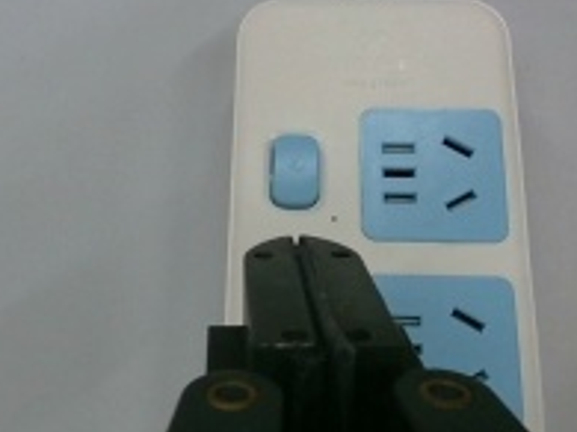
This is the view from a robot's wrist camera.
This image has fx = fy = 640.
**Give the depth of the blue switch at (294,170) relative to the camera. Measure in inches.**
Roughly 6.2 in

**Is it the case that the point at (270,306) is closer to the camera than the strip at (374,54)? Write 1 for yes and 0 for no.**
1

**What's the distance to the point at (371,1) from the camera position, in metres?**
Roughly 0.174 m

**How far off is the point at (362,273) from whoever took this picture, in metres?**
Roughly 0.100 m

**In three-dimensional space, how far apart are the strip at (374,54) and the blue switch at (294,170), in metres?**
Roughly 0.038 m

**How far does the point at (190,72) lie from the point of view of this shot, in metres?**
Roughly 0.201 m

